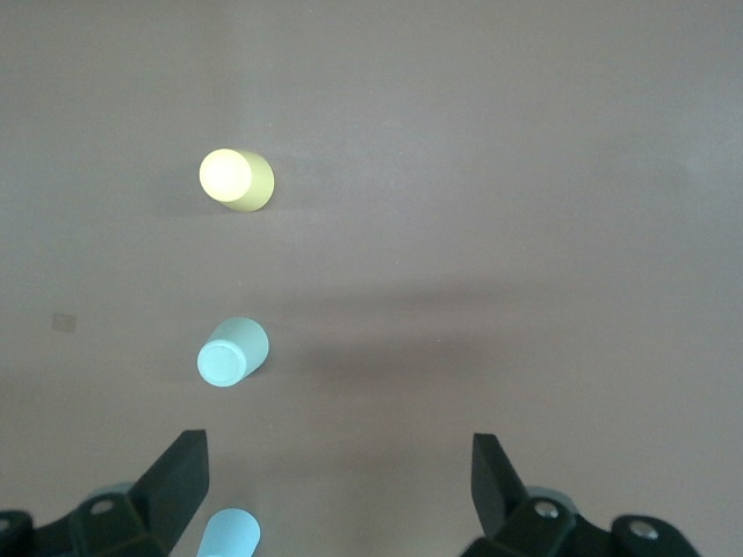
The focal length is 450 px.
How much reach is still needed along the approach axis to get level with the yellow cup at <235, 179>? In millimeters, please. 335
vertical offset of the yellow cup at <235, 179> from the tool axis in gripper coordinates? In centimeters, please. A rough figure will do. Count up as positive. 13
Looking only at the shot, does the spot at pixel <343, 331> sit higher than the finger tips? yes
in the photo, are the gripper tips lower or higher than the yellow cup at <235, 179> lower
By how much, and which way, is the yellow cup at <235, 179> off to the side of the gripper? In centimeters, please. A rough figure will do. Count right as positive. -14
